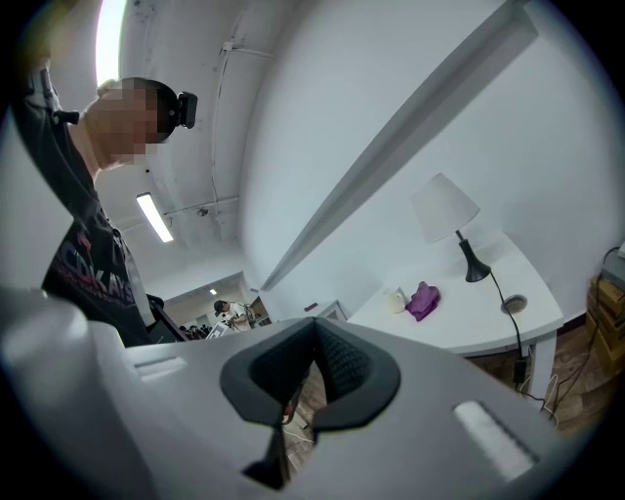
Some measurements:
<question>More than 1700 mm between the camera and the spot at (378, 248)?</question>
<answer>No.</answer>
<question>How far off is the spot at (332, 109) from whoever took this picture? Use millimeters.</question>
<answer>Somewhere near 684 mm.</answer>
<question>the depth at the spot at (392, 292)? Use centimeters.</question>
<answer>Its depth is about 52.8 cm.</answer>
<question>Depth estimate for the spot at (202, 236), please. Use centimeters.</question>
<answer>Approximately 307.1 cm.</answer>
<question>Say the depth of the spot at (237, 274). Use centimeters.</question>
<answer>Roughly 344.5 cm.</answer>
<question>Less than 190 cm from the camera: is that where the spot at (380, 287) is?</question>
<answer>Yes.</answer>
